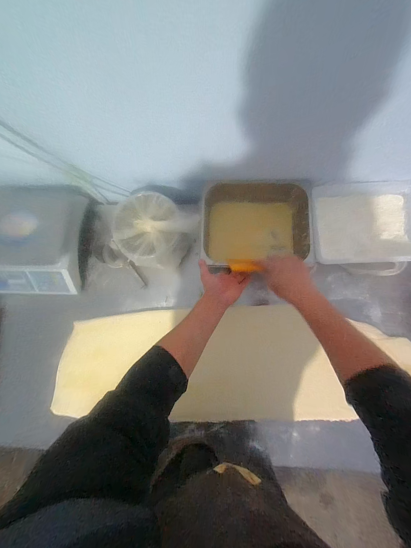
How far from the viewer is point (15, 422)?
70.0 centimetres

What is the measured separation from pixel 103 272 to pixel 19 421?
0.615m

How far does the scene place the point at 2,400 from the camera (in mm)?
668

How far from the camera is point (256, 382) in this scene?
2.171 ft

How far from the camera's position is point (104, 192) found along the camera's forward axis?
667mm

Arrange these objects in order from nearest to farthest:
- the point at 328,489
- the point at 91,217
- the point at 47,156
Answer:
the point at 47,156 → the point at 91,217 → the point at 328,489

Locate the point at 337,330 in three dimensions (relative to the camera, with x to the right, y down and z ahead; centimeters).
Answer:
(24.4, 10.4, 36.9)

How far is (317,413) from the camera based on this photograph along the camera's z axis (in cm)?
54.5

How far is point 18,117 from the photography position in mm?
433

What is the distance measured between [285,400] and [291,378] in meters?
0.067

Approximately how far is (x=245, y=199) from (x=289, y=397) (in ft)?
2.071

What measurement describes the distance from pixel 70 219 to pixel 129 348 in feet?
1.473

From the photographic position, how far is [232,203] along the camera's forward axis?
652mm

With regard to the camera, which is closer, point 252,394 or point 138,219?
point 138,219

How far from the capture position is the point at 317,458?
1.788 feet

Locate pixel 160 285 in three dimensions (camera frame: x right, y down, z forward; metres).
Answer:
(-0.152, 0.037, 0.669)

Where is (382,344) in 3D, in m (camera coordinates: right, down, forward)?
(0.518, 0.206, 0.582)

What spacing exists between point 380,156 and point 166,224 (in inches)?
39.64

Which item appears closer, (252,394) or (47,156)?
(47,156)

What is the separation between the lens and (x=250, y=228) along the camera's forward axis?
678 millimetres

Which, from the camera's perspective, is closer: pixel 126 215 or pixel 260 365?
pixel 126 215

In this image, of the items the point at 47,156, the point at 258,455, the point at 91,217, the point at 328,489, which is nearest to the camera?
the point at 47,156

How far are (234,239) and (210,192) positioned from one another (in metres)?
0.175
